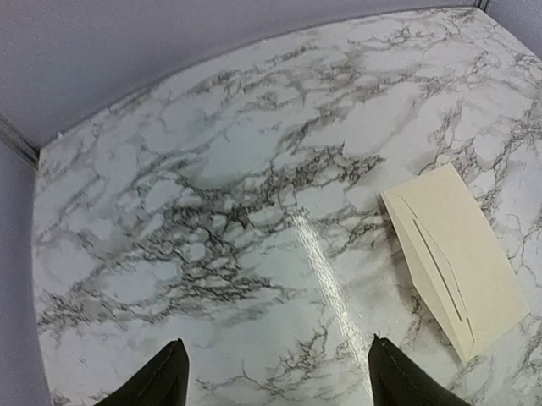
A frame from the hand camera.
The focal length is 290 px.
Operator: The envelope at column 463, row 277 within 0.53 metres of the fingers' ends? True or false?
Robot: true
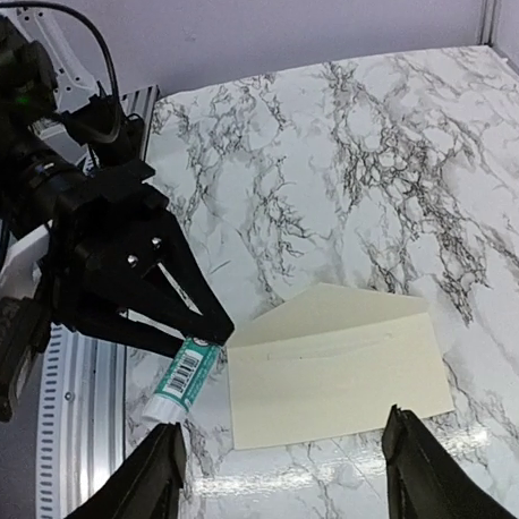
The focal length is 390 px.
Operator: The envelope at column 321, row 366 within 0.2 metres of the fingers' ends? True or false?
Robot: false
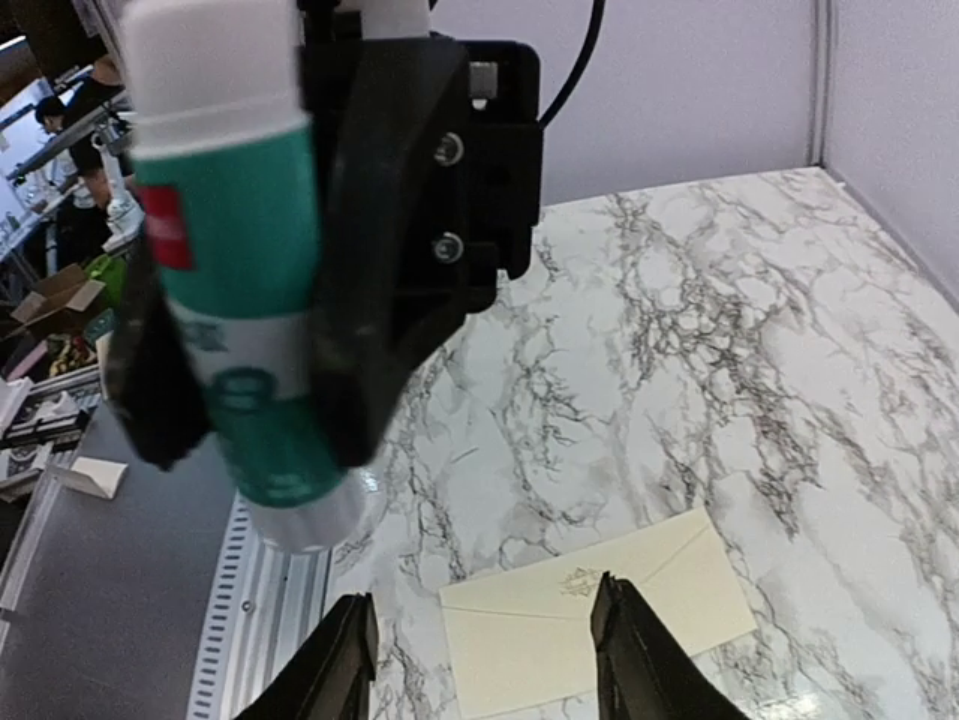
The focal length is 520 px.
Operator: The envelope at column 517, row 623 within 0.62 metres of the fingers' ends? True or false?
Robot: true
